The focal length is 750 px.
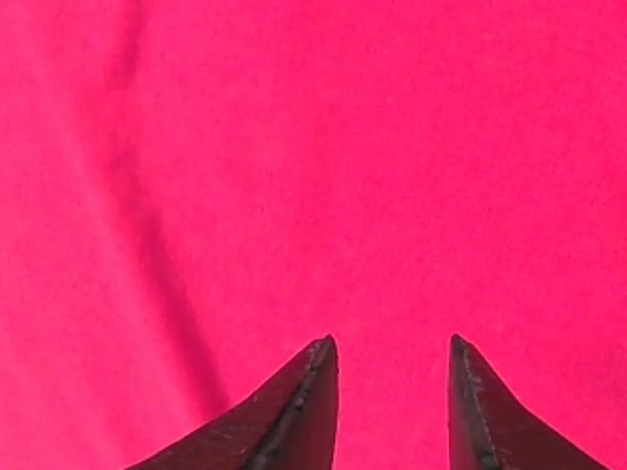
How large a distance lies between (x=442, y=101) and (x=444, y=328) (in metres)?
0.068

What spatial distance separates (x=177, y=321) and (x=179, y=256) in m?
0.024

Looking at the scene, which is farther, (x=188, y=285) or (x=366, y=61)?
(x=188, y=285)

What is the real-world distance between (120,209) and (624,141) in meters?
0.173

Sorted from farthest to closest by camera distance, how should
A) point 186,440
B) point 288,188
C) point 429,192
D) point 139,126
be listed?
point 139,126 → point 288,188 → point 429,192 → point 186,440

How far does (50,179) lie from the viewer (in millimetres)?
288

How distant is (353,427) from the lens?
246 mm

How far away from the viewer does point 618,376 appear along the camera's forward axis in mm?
201

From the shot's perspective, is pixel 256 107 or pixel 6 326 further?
pixel 6 326

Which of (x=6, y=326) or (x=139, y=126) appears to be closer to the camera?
(x=139, y=126)

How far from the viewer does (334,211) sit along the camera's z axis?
0.235m

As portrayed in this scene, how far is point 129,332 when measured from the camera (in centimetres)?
28.3

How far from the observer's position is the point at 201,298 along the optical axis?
265 millimetres

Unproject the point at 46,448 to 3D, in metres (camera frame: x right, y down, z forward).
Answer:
(-0.108, 0.087, 0.316)

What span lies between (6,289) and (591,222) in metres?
0.227

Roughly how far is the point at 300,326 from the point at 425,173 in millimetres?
68

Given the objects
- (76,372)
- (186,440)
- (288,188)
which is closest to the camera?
(186,440)

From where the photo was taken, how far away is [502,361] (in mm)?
217

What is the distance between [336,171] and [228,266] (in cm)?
5.3

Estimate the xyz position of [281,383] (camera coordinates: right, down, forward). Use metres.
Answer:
(-0.005, 0.024, 0.119)

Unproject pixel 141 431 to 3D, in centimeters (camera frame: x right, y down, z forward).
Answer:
(-6.4, 7.4, 29.0)

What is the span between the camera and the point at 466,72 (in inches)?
8.18

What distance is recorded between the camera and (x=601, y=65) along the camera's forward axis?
0.190 meters
